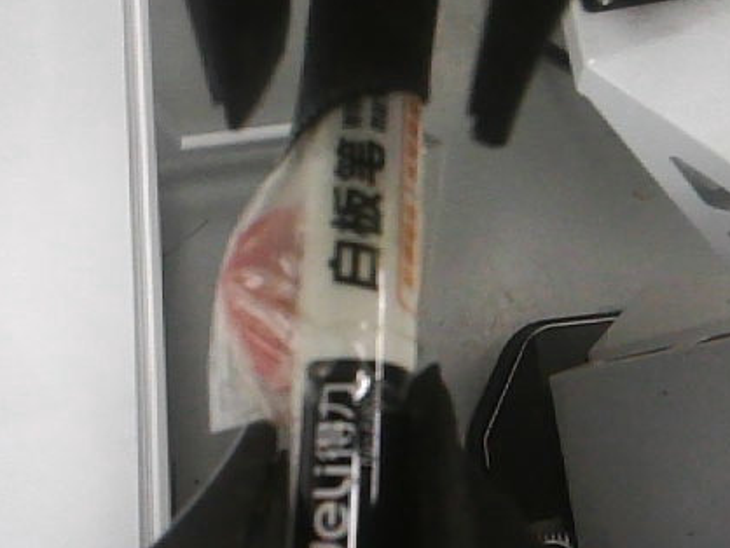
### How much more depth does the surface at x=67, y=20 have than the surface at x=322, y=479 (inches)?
13.5

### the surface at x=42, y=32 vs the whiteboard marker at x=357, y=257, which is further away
surface at x=42, y=32

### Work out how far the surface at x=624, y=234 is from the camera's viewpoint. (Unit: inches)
45.4

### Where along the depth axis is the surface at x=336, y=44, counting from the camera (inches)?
4.9

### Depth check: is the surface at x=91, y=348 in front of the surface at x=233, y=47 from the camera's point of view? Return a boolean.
False

